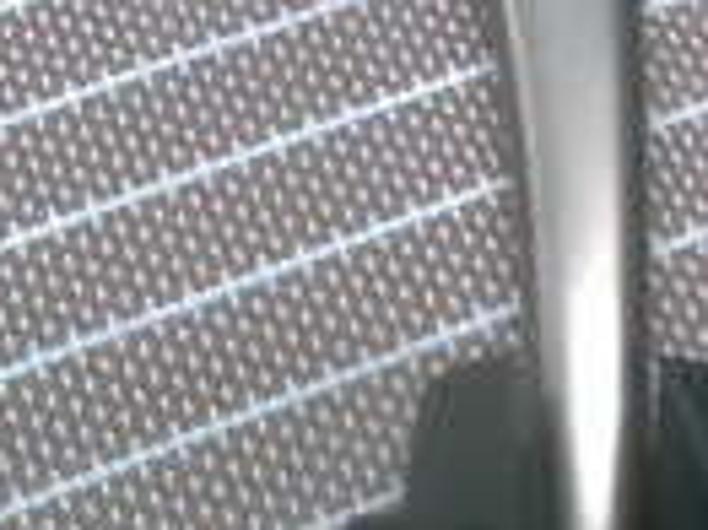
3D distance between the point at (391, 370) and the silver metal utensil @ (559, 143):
3 cm
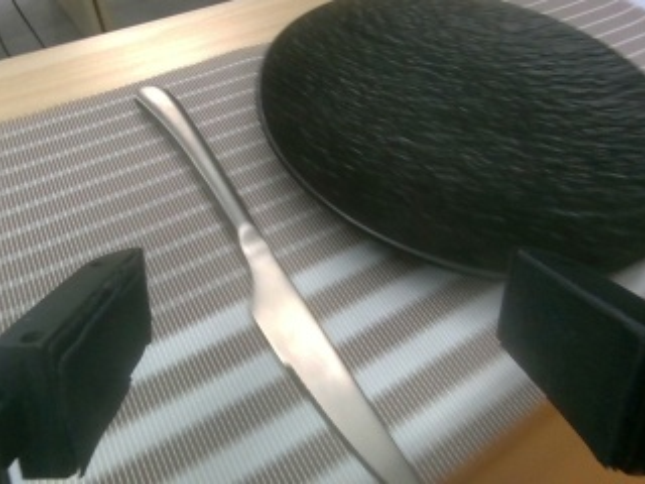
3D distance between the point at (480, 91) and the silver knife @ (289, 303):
16 cm
